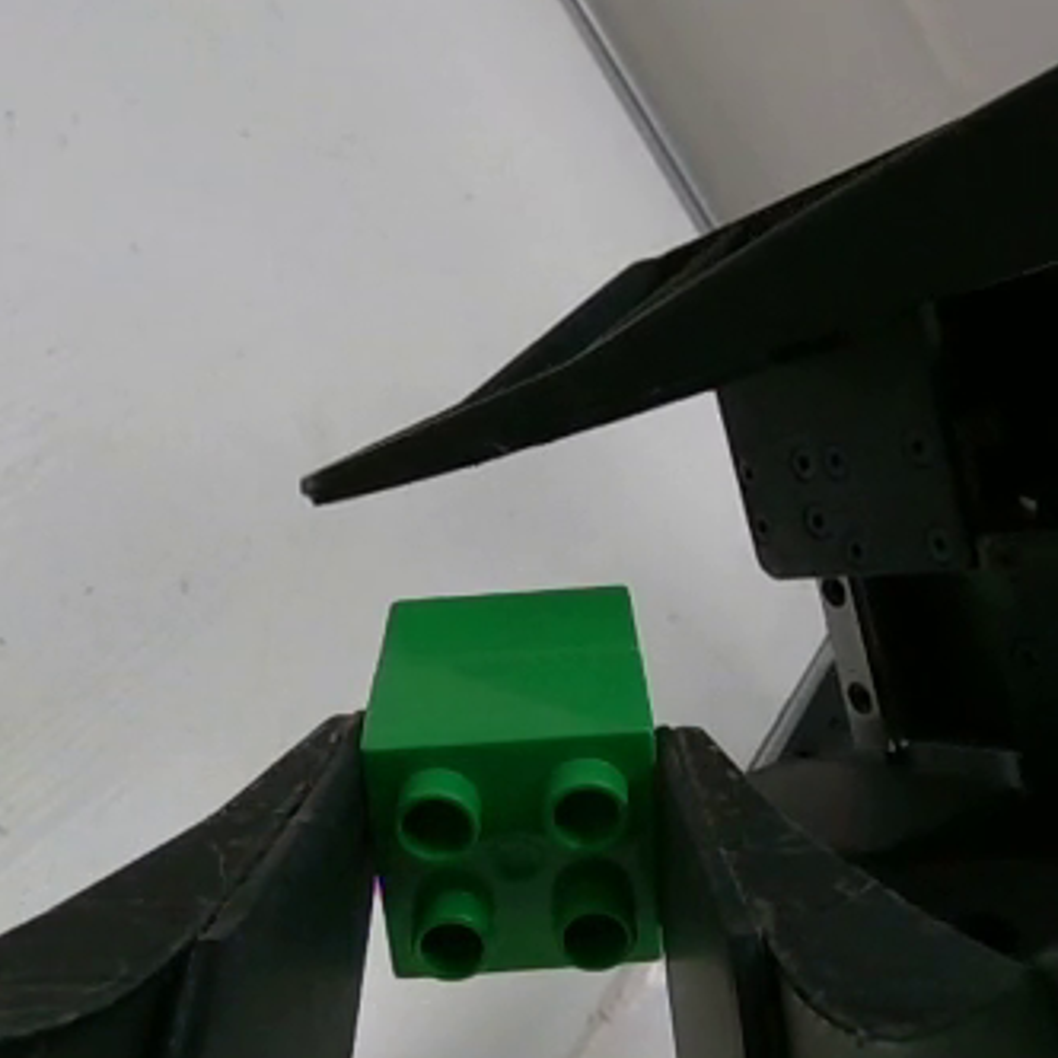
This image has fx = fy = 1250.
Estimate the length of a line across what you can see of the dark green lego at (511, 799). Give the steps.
Real size ≈ 4.8 cm
Edge pixels: (498, 593), (523, 971)
Apparent size = √((523 - 498)² + (971 - 593)²) = 379 px
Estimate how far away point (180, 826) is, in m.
0.41
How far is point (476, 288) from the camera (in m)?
0.59
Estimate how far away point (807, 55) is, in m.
0.74
